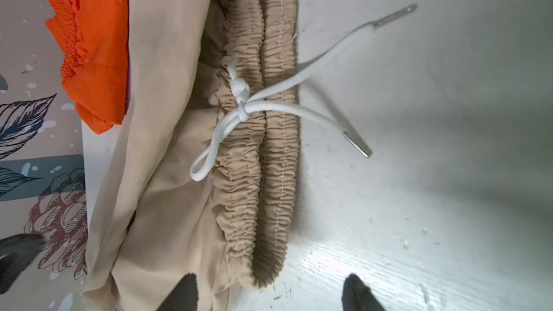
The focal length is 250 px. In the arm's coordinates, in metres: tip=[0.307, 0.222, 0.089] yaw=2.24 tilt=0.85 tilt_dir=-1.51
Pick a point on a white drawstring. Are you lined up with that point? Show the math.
White drawstring: at (263, 107)
Going straight down, the gripper lands at: (353, 230)
Error right in the picture ≈ -0.047 m
Error up in the picture ≈ 0.071 m
Picture right, in the arm's axes = (cos(yaw), sin(yaw)) = (cos(2.24), sin(2.24)) = (-0.620, 0.784)
Picture up, in the arm's axes = (-sin(yaw), cos(yaw)) = (-0.784, -0.620)
Move = error right · picture right + error up · picture up = -0.047 · (-0.620, 0.784) + 0.071 · (-0.784, -0.620) = (-0.027, -0.081) m
Target = tip + move = (0.307, 0.222) + (-0.027, -0.081) = (0.280, 0.141) m
Length of the move = √((-0.027)² + (-0.081)²) = 0.085 m
Lined up (within 0.02 m)? 0.085 ≥ 0.02, so no
